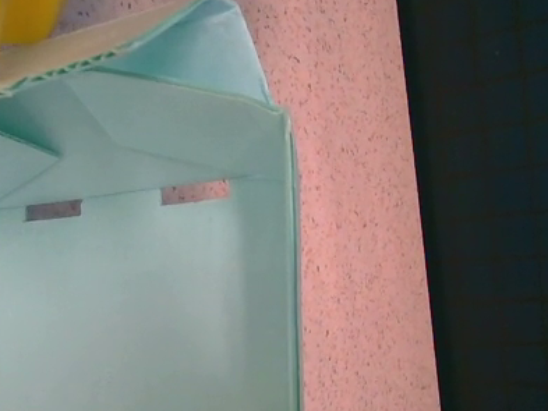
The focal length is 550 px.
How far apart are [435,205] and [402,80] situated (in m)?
0.12

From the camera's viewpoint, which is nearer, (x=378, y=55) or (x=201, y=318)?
(x=201, y=318)

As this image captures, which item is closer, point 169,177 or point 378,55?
point 169,177

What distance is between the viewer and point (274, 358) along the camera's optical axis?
124 mm

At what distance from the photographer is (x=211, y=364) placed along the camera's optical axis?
13.1 cm

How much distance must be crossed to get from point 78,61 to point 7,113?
0.05 metres

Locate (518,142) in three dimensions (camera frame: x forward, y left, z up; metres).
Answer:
(0.455, -0.204, 0.052)

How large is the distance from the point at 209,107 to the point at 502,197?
41.3cm

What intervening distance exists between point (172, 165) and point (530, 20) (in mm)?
411

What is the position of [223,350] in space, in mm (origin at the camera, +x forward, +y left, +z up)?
(130, 12, -35)

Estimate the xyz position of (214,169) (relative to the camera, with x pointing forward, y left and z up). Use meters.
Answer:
(0.135, 0.014, 0.009)

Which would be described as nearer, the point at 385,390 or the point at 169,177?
the point at 169,177

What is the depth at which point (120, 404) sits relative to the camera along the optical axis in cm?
13.6

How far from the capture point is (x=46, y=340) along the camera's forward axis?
147 mm

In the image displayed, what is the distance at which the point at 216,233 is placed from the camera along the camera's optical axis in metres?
0.14

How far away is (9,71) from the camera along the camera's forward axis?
0.09 meters

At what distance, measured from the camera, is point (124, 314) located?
0.14 metres

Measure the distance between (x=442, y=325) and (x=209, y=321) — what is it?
414 millimetres

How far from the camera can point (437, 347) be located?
1.655 ft

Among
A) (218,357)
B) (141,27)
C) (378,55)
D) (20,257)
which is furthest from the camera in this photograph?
(378,55)

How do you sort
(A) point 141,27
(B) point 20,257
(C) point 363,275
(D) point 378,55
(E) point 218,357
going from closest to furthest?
(A) point 141,27 < (E) point 218,357 < (B) point 20,257 < (C) point 363,275 < (D) point 378,55

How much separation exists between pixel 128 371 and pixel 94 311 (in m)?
0.02

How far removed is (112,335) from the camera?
14.1cm
